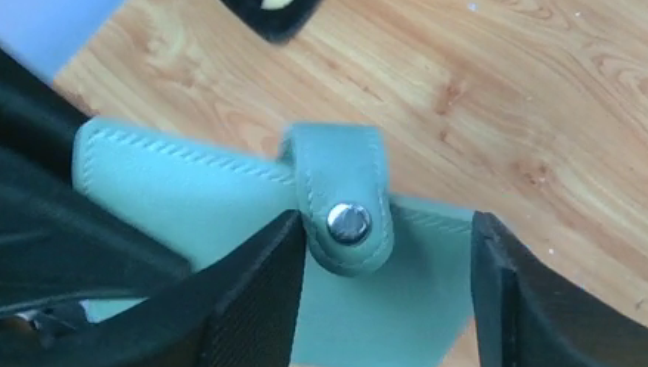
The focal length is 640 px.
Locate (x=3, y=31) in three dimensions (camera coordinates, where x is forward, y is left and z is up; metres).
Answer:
(0.603, 0.283, 0.137)

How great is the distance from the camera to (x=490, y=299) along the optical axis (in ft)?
0.38

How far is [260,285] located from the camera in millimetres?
111

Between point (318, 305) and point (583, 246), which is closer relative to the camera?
point (318, 305)

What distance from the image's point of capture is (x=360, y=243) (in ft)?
0.47

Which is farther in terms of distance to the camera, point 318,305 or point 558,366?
point 318,305

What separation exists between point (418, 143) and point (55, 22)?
0.38 m

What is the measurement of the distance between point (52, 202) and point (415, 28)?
0.40 m

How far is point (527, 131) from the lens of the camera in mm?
445

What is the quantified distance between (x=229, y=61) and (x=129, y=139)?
1.368 feet

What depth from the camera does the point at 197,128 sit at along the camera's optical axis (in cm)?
54.9

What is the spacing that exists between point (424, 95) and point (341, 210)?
35.5 cm

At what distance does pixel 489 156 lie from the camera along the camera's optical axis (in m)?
0.45

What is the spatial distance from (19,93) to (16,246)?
0.121 feet

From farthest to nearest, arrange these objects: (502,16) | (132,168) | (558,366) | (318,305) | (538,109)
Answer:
(502,16), (538,109), (318,305), (132,168), (558,366)

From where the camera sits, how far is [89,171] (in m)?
0.16

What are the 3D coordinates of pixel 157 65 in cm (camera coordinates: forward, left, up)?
(58.3, 14.5, 10.6)

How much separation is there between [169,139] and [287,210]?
0.106 ft

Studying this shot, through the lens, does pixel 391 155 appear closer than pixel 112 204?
No

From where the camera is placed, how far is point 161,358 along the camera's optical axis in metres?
0.07

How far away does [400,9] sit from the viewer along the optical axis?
512mm

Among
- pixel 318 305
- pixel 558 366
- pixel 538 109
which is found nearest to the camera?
pixel 558 366

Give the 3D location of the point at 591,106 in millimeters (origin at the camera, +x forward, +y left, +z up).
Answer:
(433, -192, 55)
